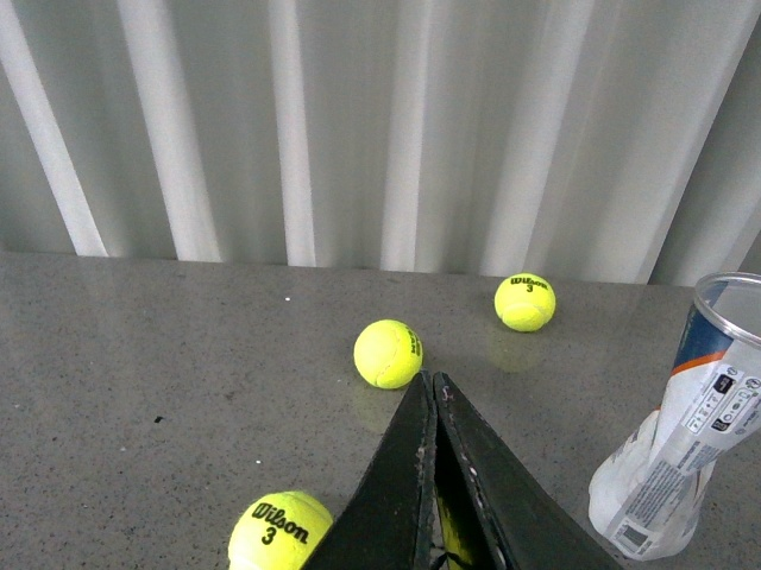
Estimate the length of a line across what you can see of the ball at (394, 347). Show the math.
Real size ≈ 6.5 cm
Opposite edges: (364, 378), (412, 330)
Apparent size = √((412 − 364)² + (378 − 330)²) = 68 px
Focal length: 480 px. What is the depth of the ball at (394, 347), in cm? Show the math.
Depth = focal length × real size / apparent size = 480 × 6.5 / 68 = 45.9 cm
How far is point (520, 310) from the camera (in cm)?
54.3
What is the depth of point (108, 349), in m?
0.500
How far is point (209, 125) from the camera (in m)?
0.571
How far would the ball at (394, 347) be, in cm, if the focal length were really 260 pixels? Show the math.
Depth = focal length × real size / apparent size = 260 × 6.5 / 68 = 24.9 cm
